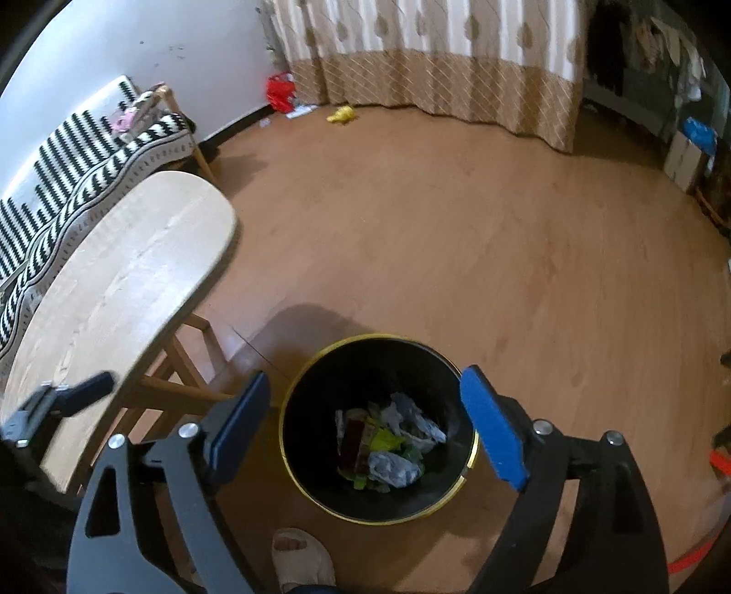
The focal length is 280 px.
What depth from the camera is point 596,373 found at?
49.8cm

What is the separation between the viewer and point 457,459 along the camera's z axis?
318mm

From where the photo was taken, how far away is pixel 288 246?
876mm

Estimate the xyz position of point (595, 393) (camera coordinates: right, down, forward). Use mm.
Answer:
(546, 225, 474)

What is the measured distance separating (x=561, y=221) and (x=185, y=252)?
40.81 inches

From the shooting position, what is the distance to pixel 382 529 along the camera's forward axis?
41.4cm

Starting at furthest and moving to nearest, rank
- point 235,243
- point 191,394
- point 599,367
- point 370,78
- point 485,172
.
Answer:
1. point 370,78
2. point 485,172
3. point 599,367
4. point 191,394
5. point 235,243

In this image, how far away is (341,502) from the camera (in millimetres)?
299

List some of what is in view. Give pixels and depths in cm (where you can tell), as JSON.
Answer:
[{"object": "brown wood-look floor", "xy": [457, 229], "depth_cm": 81.0}, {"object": "pale oval wooden table", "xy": [114, 283]}, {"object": "beige patterned curtain", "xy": [434, 69], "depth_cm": 109.3}]

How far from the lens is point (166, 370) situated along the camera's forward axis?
1.400 ft

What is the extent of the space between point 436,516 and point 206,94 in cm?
243.9

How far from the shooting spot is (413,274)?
0.738 meters

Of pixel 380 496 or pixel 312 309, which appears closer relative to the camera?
pixel 380 496

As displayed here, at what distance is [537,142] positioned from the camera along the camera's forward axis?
1085 mm

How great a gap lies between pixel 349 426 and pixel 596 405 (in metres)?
0.573

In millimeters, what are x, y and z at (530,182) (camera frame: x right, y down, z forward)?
(647, -459, 903)

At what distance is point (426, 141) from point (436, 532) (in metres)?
1.434

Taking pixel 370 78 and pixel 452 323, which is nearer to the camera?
pixel 452 323
